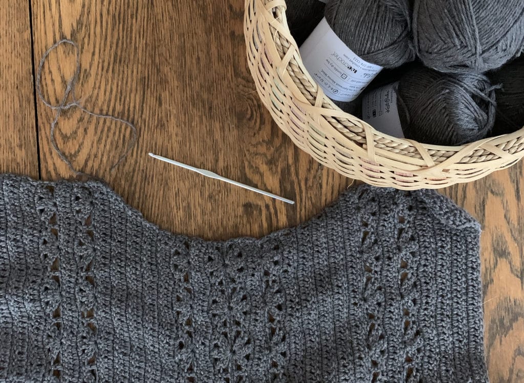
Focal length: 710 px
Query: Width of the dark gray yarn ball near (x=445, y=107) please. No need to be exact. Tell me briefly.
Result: Around 62 mm across.
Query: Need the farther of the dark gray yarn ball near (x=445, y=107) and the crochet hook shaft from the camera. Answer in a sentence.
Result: My answer is the crochet hook shaft.
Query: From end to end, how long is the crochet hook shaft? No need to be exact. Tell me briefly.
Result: 152 mm.
